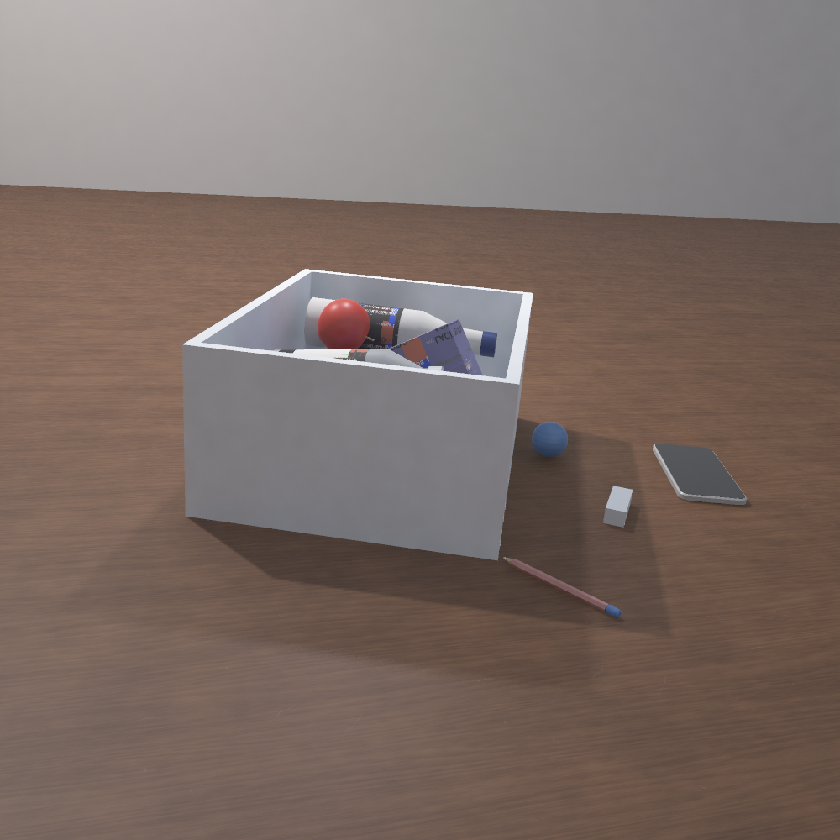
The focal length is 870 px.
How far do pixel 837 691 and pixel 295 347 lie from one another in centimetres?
71.5

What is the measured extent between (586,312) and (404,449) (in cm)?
114.5

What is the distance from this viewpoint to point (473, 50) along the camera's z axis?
334.8cm

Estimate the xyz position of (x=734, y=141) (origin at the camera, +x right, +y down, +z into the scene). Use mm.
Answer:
(1361, -1205, 3782)

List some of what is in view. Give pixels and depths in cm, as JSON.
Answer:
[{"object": "ball", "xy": [549, 439], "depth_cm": 102.4}, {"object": "phone", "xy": [698, 475], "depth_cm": 101.1}]

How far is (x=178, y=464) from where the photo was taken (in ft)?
3.11

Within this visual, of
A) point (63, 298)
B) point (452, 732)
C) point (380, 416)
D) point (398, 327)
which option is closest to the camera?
point (452, 732)

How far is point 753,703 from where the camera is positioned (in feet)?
2.07

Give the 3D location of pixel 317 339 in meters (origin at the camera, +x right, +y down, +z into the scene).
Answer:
(-0.124, -0.098, 1.066)

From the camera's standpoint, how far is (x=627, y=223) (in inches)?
135.30

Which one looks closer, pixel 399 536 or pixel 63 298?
pixel 399 536

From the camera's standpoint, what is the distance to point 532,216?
3401 mm

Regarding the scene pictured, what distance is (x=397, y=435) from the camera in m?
0.78

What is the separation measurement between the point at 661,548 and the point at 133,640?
1.610ft

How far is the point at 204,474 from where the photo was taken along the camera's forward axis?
0.82 metres

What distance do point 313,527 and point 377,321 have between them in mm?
321

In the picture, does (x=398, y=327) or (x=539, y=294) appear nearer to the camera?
(x=398, y=327)

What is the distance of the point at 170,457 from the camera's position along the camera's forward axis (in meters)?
0.96
